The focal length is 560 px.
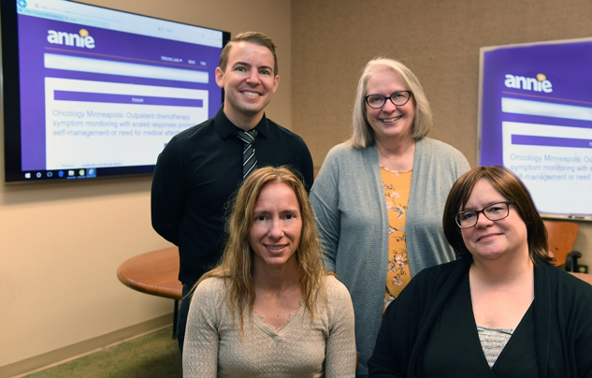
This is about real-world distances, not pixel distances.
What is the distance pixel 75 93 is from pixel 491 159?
2789 mm

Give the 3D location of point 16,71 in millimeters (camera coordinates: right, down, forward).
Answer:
(-1514, -636, 3051)

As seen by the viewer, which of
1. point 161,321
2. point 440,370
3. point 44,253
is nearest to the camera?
point 440,370

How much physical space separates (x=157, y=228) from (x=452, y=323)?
121 cm

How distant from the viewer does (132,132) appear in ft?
12.1

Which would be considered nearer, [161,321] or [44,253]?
[44,253]

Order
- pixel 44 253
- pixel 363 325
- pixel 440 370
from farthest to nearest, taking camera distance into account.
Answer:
pixel 44 253 > pixel 363 325 > pixel 440 370

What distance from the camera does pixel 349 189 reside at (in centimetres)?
190

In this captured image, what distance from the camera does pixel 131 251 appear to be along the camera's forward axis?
3869 millimetres

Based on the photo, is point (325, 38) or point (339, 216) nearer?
point (339, 216)

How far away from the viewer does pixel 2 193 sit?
3.13 metres

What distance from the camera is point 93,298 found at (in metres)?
3.67

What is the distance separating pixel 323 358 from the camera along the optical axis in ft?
5.35

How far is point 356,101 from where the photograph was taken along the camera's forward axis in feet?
6.42

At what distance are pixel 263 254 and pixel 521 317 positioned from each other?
2.33ft

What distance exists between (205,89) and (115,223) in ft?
3.79

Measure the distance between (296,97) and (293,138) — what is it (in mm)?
2903

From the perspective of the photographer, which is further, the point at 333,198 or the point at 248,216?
the point at 333,198

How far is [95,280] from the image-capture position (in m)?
3.67

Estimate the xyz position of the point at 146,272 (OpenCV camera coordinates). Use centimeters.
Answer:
(-81, 45, 305)

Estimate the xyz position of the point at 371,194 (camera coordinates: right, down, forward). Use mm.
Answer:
(251, 17, 1867)

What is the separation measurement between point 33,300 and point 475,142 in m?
3.12

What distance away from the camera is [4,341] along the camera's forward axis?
320cm
